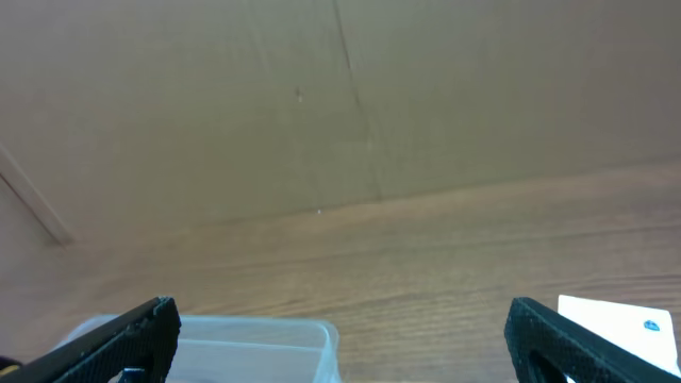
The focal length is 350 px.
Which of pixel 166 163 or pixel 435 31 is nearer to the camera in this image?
pixel 435 31

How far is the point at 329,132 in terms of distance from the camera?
24.92 inches

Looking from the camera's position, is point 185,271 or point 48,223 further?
point 48,223

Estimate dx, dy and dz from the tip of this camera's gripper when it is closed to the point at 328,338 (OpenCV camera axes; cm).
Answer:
(-0.7, 8.9, 19.1)

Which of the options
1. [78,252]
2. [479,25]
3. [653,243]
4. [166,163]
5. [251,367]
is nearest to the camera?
[251,367]

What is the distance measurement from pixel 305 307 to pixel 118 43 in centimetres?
57.1

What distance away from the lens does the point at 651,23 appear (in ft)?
1.56

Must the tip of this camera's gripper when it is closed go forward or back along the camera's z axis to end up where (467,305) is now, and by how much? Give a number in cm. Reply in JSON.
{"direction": "forward", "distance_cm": 30.6}

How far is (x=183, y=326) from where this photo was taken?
0.36 metres

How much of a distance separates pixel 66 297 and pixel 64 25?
512 mm

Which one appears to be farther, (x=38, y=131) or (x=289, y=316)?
(x=38, y=131)

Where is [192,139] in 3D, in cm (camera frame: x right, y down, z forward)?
(-29.0, -10.0, 68.8)

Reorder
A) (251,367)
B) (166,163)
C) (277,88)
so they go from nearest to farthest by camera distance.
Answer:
1. (251,367)
2. (277,88)
3. (166,163)

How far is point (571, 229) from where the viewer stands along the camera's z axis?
464 mm

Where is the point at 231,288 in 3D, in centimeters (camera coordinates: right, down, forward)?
(-16.9, 15.8, 55.0)

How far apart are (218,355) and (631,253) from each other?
0.49 metres

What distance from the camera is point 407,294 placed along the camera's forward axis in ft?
1.45

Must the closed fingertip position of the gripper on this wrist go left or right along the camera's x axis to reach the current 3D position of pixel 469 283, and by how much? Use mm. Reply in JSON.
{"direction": "right", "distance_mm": 166}

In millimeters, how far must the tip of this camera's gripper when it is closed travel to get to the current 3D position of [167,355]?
46

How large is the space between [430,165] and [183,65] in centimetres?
48.1

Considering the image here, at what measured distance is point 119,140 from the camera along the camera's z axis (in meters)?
0.72

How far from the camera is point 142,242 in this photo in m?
0.80

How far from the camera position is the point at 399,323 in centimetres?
40.5

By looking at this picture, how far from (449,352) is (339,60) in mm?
453

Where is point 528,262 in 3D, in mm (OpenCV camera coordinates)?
(242, 92, 435)

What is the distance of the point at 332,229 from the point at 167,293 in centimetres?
30.5

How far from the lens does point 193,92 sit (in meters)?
0.64
